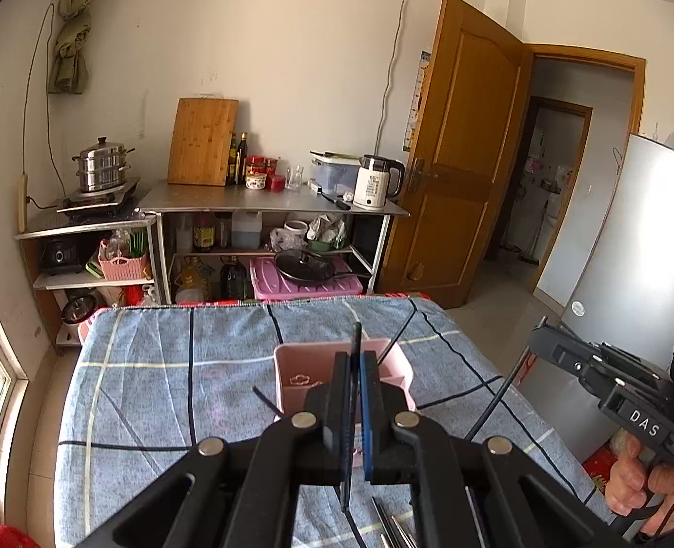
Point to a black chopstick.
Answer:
(356,338)

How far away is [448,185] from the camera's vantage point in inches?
59.82

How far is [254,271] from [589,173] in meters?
2.88

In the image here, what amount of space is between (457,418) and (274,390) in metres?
0.29

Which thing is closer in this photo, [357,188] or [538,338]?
[538,338]

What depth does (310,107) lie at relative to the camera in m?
1.41

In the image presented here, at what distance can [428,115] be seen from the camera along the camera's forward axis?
4.187 ft

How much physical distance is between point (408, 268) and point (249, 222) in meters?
0.92

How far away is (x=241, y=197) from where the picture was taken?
1220mm

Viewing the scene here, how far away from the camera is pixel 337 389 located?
0.300ft

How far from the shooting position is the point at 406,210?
1508 mm

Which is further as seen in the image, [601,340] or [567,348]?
[601,340]

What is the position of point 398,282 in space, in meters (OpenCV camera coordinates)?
(0.358, 0.048, 1.738)

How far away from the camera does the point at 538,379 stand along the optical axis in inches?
38.07

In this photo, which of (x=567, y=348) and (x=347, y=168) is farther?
(x=347, y=168)

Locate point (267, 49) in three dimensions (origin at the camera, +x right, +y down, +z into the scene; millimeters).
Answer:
(-368, -1130, 1172)

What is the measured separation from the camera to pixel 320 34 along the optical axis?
1.21 m

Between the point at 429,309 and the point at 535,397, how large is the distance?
30.70 inches
